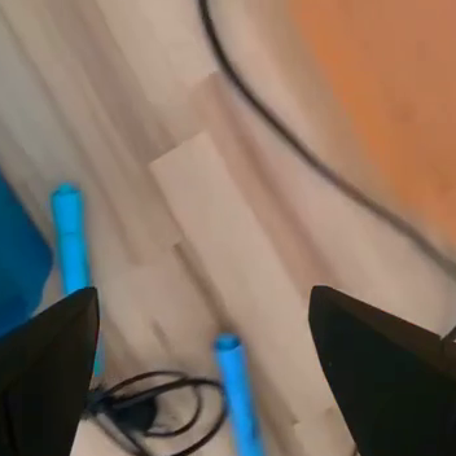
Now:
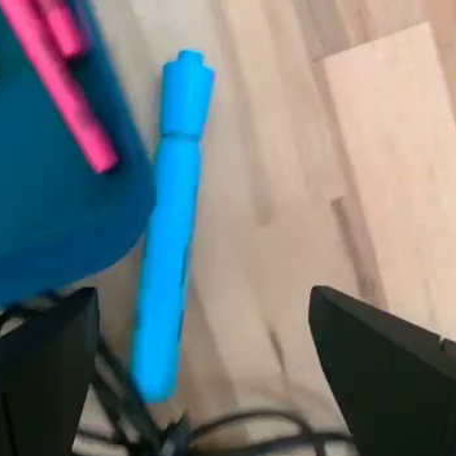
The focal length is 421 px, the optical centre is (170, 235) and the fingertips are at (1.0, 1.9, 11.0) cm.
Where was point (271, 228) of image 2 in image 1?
[141, 266]
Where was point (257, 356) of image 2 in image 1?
[148, 340]
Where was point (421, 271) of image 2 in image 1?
[240, 277]
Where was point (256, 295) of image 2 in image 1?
[140, 305]
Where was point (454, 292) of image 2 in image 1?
[264, 286]
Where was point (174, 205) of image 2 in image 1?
[74, 270]
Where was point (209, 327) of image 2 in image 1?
[115, 326]
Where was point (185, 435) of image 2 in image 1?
[104, 391]
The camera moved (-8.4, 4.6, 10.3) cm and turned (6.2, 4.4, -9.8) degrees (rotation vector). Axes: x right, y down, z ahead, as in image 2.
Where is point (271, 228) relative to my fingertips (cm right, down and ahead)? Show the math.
In image 1: (141, 266)
Lens distortion: small
With the camera's turn undone = (141, 266) rotated by (-6.2, -4.4, 9.8) degrees = (99, 304)
Shift in x = 99 - 271 = -172 px
Pixels from centre = 99 - 170 = -71 px
Depth = (focal length * move right - pixels from centre * move ahead) / shift = (421 * (-8.4) - (-71) * 10.3) / (-172) = (-3536.4 - (-731.3)) / (-172) = -2805.1 / (-172) = 16.3 cm
Right of the camera = (x - centre x) * depth / focal length = (271 - 170) * 16.3 / 421 = 3.9 cm
Down from the camera = (y - centre y) * depth / focal length = (228 - 235) * 16.3 / 421 = -0.3 cm
Offset = (right, down, depth) - fingertips = (3.9, -0.3, 16.3) - (1.0, 1.9, 11.0) = (2.9, -2.2, 5.3) cm
Would closing now pinch that exact spot? no
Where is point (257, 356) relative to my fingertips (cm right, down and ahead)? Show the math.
In image 1: (148, 340)
Lens distortion: small
With the camera's turn undone = (148, 340) rotated by (-6.2, -4.4, 9.8) degrees = (92, 382)
Shift in x = 92 - 257 = -165 px
Pixels from centre = 92 - 170 = -78 px
Depth = (focal length * move right - pixels from centre * move ahead) / shift = (421 * (-8.4) - (-78) * 10.3) / (-165) = (-3536.4 - (-803.4)) / (-165) = -2733 / (-165) = 16.6 cm
Right of the camera = (x - centre x) * depth / focal length = (257 - 170) * 16.6 / 421 = 3.4 cm
Down from the camera = (y - centre y) * depth / focal length = (356 - 235) * 16.6 / 421 = 4.8 cm
Offset = (right, down, depth) - fingertips = (3.4, 4.8, 16.6) - (1.0, 1.9, 11.0) = (2.4, 2.9, 5.6) cm
Would closing now pinch that exact spot? no
